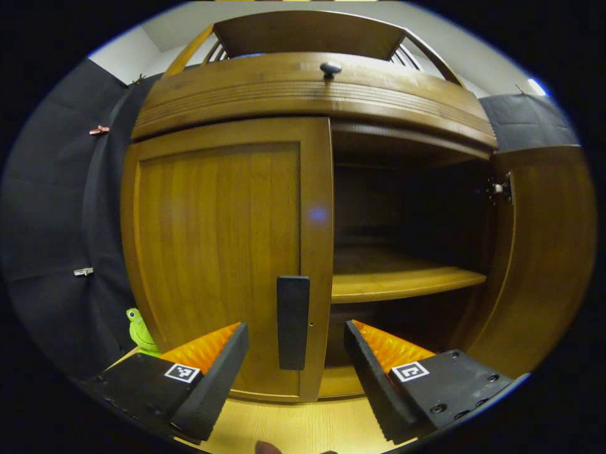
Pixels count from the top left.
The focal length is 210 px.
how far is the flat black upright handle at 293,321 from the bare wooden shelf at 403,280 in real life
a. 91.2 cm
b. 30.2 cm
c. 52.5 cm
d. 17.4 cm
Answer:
d
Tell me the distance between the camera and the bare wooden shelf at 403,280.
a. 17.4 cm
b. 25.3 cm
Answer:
b
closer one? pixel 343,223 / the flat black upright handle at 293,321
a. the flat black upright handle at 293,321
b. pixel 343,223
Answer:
a
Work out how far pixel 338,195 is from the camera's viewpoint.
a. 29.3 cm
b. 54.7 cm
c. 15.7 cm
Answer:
b
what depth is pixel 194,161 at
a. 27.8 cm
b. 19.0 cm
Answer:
b
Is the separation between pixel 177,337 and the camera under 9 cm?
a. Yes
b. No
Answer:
b
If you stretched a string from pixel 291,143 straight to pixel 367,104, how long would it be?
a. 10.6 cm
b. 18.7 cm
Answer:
a
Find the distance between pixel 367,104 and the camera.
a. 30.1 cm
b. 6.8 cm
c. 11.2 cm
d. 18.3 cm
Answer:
d
